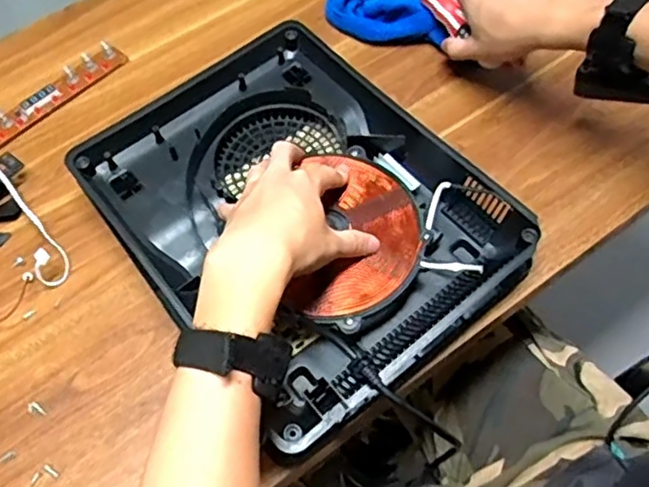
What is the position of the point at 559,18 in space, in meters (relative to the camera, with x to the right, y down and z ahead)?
(0.197, -0.189, 0.531)

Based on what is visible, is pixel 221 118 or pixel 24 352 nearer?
pixel 24 352

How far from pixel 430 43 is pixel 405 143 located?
171 mm

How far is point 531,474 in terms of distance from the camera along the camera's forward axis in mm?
634

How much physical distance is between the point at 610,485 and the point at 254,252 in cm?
41.9

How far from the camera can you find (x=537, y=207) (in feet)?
1.954

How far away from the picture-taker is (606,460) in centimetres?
60.7

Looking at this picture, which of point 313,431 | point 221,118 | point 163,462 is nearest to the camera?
point 163,462

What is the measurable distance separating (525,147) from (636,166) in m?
0.100

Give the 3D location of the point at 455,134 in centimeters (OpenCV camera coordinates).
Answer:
(13.1, -11.0, 63.0)

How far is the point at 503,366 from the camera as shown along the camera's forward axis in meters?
0.686

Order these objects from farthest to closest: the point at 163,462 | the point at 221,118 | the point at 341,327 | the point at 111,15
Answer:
the point at 111,15
the point at 221,118
the point at 341,327
the point at 163,462

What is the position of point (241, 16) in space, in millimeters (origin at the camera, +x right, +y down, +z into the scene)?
(-98, -268, 730)

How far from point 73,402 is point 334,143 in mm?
327

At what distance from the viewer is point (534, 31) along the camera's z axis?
0.547 metres

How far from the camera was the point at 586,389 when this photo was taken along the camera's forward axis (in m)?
0.676

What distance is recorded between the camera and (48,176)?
0.620 metres

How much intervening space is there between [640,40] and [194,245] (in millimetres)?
393

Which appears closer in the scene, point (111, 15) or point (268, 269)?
point (268, 269)

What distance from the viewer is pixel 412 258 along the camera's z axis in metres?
0.508

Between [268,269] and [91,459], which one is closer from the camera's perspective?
[268,269]

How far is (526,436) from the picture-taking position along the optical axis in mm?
658

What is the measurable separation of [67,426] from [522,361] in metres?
0.452
